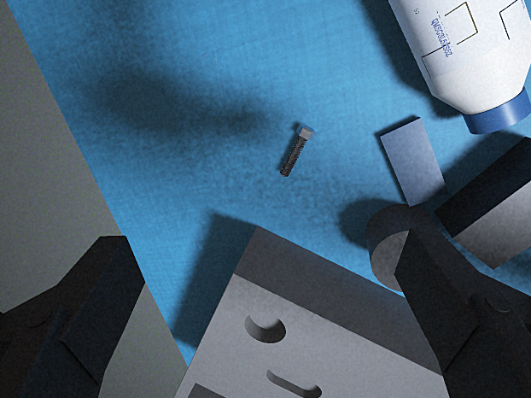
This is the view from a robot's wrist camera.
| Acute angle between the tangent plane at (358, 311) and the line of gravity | 0° |
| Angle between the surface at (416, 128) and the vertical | 90° |
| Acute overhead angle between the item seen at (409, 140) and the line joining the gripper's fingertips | 61° |
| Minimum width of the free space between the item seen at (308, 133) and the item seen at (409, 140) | 2 in |
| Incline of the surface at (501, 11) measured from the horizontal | 19° |
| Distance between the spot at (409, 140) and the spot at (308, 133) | 3 in |
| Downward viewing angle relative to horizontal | 62° |
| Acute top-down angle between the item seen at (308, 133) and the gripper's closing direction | 64° |
